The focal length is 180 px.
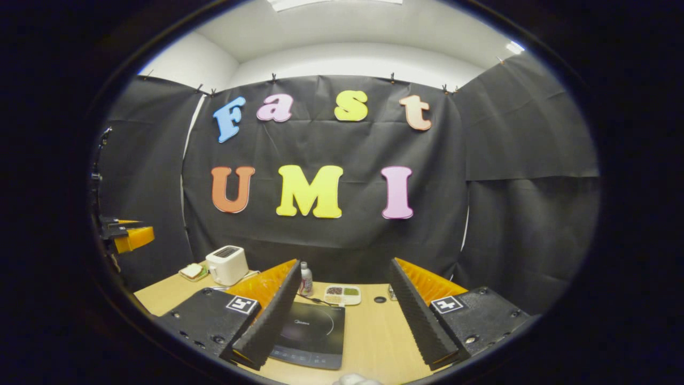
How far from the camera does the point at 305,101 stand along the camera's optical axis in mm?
921

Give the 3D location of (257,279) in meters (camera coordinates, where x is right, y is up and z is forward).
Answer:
(-0.063, -0.070, 0.101)

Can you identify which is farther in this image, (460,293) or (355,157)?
(355,157)

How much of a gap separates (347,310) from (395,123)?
3.558 ft

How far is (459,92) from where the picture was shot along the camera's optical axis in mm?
759

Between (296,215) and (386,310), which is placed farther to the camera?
(296,215)

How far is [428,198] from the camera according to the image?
85.2 cm

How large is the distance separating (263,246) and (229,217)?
29.3 cm

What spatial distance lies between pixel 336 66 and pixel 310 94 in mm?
421

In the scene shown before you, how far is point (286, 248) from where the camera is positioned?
2.841ft

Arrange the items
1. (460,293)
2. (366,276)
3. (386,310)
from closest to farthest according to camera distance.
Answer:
(460,293), (386,310), (366,276)

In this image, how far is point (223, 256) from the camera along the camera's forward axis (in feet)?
1.98

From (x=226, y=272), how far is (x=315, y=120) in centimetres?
102.8

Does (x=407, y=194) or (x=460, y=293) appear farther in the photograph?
(x=407, y=194)

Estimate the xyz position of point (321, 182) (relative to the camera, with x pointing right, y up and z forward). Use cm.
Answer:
(-11.1, 8.4, 89.4)

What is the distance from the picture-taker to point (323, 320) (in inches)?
16.77

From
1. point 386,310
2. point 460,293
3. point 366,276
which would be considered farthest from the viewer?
point 366,276

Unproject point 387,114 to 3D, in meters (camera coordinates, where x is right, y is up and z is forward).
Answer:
(0.265, 0.556, 0.899)

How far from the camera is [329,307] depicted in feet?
1.67

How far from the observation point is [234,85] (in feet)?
3.15

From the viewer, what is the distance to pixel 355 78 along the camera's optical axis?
0.92 meters

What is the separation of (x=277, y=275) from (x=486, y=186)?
0.97 m

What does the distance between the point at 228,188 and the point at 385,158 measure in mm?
930
